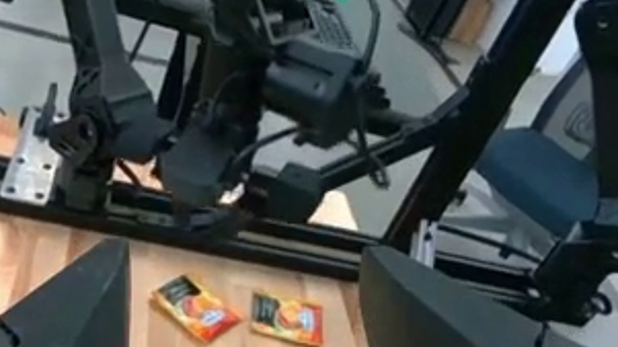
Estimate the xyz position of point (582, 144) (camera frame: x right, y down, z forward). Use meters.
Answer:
(0.968, -0.107, 2.596)

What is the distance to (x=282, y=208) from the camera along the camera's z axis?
597 mm

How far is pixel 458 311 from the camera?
0.085 metres

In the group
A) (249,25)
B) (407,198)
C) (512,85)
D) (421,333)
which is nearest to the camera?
(421,333)

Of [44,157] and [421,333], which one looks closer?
[421,333]

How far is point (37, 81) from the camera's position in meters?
2.425

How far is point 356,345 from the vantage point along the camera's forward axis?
70.9cm

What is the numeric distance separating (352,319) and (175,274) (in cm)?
19.8

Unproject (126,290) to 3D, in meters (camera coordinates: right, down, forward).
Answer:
(-0.027, 0.017, 0.096)

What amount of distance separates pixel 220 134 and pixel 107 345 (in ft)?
1.574

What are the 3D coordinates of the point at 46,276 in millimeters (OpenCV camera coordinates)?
(-252, 99, 610)

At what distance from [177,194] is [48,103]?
316 millimetres

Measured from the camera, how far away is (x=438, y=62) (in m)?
3.602

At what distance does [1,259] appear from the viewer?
603 mm

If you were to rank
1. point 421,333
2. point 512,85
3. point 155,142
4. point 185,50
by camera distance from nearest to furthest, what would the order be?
1. point 421,333
2. point 155,142
3. point 512,85
4. point 185,50

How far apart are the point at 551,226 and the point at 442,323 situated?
7.313 ft

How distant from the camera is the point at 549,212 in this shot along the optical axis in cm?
220.4

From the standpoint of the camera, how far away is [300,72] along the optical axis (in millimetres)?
521

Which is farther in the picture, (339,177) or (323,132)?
(339,177)

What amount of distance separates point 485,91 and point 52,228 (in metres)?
0.454

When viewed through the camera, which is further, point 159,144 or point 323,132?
point 159,144

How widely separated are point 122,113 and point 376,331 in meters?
0.543

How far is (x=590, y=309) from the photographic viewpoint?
0.892m
